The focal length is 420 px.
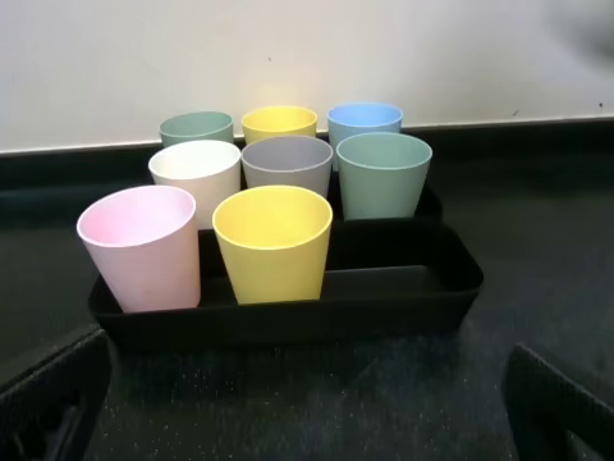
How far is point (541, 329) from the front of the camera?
0.296 meters

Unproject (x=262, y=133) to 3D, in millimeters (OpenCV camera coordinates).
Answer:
(-42, -91, 392)

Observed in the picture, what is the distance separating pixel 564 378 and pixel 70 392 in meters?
0.099

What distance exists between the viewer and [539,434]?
0.079 meters

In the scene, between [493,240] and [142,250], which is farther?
[493,240]

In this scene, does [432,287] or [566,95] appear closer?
[432,287]

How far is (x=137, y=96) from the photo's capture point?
0.455 meters

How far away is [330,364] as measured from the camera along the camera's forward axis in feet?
0.897

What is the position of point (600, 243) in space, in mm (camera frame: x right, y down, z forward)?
(260, 12, 379)

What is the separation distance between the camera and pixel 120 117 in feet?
1.526

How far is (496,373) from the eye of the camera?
26.6 centimetres

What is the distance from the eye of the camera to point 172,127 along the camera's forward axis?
42.5cm

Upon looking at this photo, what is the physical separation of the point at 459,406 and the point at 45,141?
1.662 ft

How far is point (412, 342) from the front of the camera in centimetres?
28.8

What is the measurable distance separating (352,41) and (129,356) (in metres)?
0.369

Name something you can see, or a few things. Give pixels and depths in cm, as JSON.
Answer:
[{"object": "pale wall", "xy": [267, 51], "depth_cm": 43.8}]

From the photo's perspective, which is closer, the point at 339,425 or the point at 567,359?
the point at 339,425
